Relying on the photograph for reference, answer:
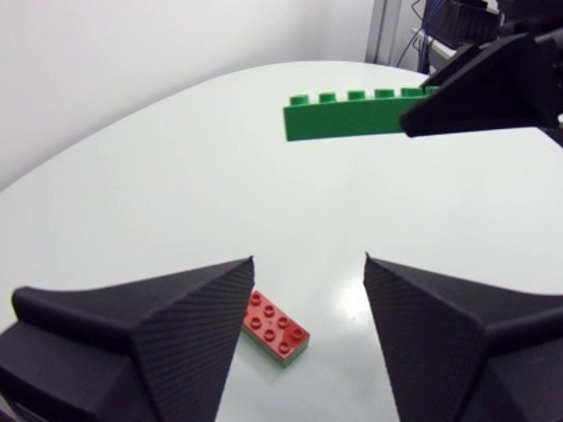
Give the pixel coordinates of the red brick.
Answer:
[275,329]

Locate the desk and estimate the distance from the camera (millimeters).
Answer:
(154, 193), 398 millimeters

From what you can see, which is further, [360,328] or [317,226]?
[317,226]

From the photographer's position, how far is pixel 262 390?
0.776ft

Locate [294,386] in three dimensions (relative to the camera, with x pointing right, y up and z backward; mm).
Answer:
(8, -150, -240)

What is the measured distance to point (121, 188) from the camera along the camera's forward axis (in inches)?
15.88

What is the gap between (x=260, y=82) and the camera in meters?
0.64

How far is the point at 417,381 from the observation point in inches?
3.02

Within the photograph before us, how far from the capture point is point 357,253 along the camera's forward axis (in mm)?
338

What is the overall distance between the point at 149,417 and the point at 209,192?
0.35 meters

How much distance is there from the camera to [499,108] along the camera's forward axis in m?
0.12

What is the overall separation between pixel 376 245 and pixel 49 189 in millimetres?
480

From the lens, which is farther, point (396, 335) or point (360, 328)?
point (360, 328)

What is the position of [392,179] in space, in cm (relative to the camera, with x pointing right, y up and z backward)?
(15.6, 4.3, -42.3)

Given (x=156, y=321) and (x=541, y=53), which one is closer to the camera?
(x=156, y=321)

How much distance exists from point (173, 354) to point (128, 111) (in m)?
0.60

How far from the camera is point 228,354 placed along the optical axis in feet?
0.37

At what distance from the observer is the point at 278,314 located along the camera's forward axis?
262 mm

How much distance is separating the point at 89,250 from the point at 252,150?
0.27m
